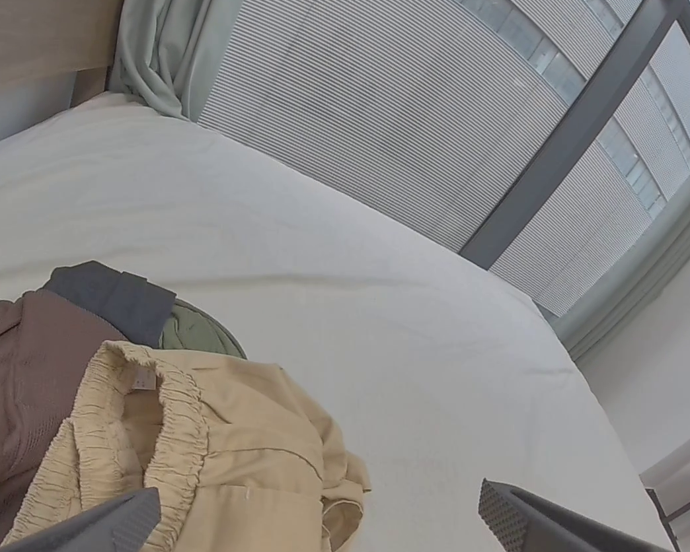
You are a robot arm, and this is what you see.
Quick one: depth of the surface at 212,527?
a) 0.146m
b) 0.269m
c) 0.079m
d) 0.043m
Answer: a)
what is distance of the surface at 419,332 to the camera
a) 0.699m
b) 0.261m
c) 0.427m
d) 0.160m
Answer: a)
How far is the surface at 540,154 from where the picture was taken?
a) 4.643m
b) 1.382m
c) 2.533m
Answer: b)
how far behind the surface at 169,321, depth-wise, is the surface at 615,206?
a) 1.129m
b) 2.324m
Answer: a)
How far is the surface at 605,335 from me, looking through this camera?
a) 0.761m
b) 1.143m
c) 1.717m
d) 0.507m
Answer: c)
